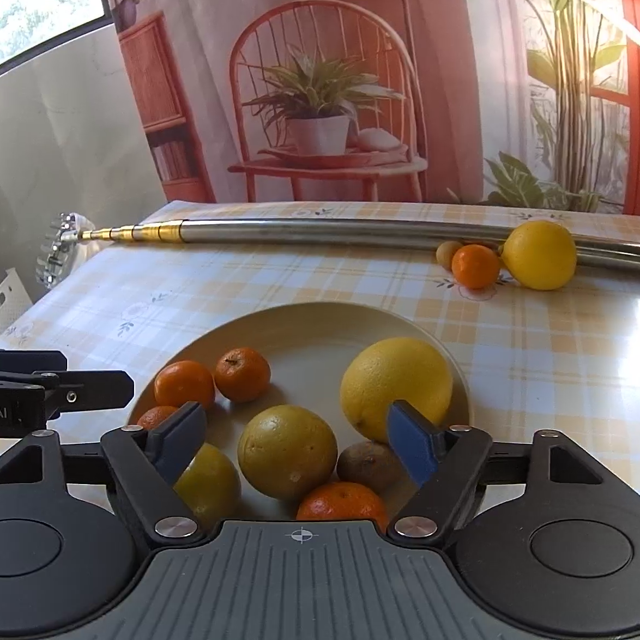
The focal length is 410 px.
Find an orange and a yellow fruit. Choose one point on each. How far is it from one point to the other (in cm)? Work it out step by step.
Orange: pixel (241, 370), depth ≈ 24.3 cm
Yellow fruit: pixel (398, 368), depth ≈ 18.6 cm
Gap in the image plane ≈ 8.2 cm
Depth gap = 24.3 - 18.6 = 5.7 cm
Straight-line distance = √(gap in the image plane² + depth gap²) = √(8.2² + 5.7²) = 10.0 cm
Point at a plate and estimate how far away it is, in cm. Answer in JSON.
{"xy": [308, 343], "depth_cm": 28.7}
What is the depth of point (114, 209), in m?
1.279
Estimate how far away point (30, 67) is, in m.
0.931
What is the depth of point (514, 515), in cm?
5.3
